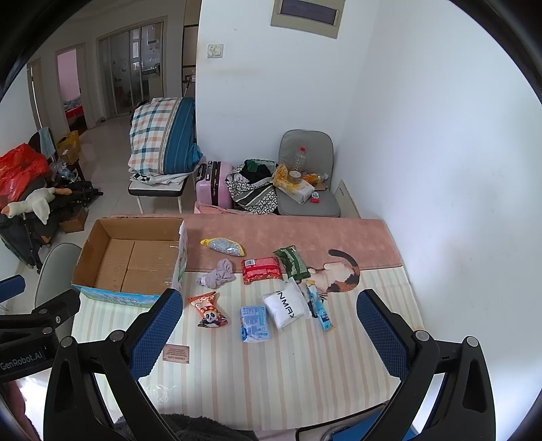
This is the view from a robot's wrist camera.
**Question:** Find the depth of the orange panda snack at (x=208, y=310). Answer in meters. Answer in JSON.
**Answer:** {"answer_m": 0.491}

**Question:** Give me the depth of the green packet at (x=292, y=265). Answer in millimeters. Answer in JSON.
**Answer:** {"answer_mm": 612}

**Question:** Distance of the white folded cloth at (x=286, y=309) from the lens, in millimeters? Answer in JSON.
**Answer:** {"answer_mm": 509}

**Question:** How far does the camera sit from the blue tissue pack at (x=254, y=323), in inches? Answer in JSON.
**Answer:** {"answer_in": 19.3}

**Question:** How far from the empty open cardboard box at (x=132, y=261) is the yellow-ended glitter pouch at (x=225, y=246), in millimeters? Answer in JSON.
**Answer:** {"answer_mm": 322}

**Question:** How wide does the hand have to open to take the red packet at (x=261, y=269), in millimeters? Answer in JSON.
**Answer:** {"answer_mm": 65}

